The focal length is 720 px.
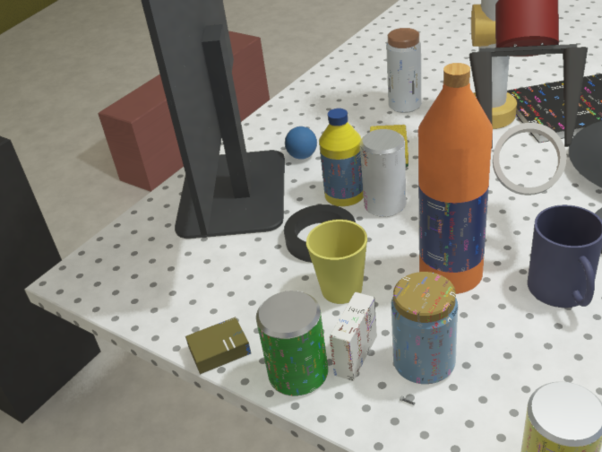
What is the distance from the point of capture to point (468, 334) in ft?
2.951

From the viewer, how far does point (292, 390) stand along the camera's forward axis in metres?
0.846

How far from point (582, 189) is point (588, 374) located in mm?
371

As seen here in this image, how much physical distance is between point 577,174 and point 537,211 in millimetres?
121

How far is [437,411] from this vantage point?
0.817m

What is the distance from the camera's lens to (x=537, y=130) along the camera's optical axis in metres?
0.909

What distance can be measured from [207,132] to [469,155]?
1.203 ft

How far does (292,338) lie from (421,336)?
143mm

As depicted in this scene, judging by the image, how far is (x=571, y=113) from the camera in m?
0.900

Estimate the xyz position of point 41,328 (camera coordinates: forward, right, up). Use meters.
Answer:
(1.896, -0.670, -0.265)

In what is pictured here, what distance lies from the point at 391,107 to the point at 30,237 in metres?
0.971

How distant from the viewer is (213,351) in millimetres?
897

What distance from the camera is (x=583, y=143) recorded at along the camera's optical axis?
116.8cm

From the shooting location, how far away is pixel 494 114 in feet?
4.069

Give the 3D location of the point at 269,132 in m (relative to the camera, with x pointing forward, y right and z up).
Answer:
(1.335, -0.059, 0.173)

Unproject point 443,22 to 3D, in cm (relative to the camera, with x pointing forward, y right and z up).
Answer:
(163.0, 32.7, 46.5)

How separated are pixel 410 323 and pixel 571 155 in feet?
1.696

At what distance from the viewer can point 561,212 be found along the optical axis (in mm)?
921
